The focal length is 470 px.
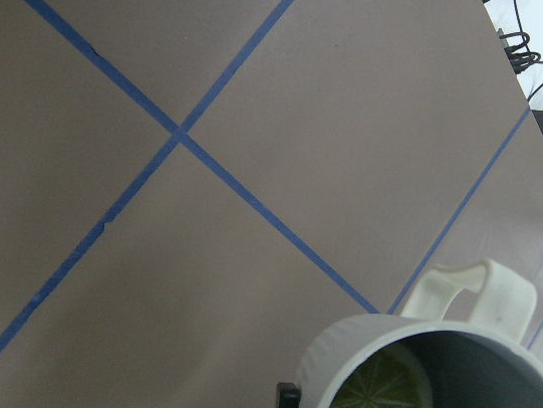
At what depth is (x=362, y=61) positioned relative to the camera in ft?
1.702

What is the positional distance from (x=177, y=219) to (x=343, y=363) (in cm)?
28.3

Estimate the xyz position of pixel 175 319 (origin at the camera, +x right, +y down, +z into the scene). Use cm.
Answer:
(-9.6, 11.5, 46.9)

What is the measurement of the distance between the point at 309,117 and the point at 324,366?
0.335 m

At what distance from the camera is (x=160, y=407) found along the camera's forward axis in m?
0.484

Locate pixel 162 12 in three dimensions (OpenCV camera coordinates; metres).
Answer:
(-0.093, -0.162, 0.393)

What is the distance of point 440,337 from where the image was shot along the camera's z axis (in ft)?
0.772

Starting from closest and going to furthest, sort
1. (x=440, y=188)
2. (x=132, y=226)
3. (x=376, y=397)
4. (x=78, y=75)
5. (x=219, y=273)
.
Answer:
1. (x=376, y=397)
2. (x=78, y=75)
3. (x=132, y=226)
4. (x=219, y=273)
5. (x=440, y=188)

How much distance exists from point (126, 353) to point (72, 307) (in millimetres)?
74

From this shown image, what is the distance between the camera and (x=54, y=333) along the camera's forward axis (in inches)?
16.15

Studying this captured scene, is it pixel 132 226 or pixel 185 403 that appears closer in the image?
pixel 132 226

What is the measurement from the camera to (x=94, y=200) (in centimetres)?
40.1

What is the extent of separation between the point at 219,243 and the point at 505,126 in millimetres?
479

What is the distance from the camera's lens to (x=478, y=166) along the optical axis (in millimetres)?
676

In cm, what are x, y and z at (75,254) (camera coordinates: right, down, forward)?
(-16.8, 4.3, 40.3)

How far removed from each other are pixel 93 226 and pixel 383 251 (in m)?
0.367

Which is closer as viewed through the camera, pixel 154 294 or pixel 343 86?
pixel 154 294

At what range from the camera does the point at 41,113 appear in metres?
0.364

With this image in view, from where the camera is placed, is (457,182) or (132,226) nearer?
(132,226)

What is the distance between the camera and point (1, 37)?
0.339m

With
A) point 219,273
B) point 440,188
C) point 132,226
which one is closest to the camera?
point 132,226

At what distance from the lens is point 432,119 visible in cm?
60.0

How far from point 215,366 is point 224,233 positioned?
14.9cm
